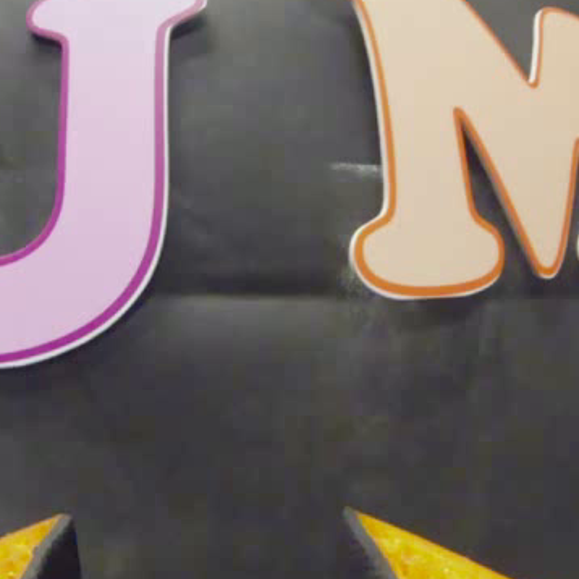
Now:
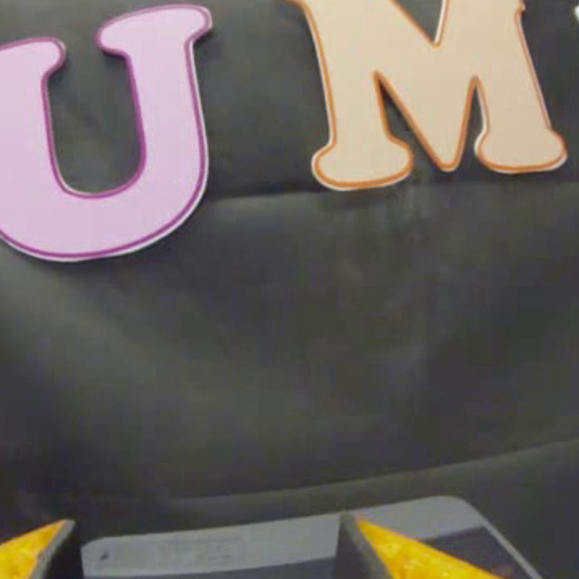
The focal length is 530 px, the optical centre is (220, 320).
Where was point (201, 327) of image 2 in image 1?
[128, 476]
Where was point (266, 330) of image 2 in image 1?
[219, 488]
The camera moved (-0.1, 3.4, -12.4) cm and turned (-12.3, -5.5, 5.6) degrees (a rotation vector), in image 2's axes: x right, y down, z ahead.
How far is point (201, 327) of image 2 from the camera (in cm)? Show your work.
Match in image 1: (128, 476)
Lens distortion: too large to triangulate
Depth by eye ≈ 42.5 cm
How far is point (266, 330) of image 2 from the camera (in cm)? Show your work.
Match in image 1: (219, 488)
Lens distortion: too large to triangulate
Depth by eye ≈ 42.3 cm
